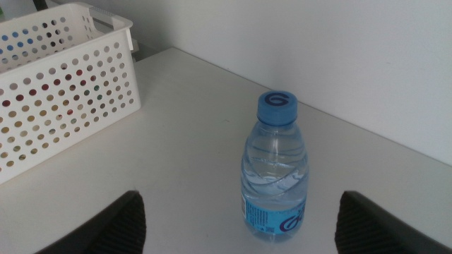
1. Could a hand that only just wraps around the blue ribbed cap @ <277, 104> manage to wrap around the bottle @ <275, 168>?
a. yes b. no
b.
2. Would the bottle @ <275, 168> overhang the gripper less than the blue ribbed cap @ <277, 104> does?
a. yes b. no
b.
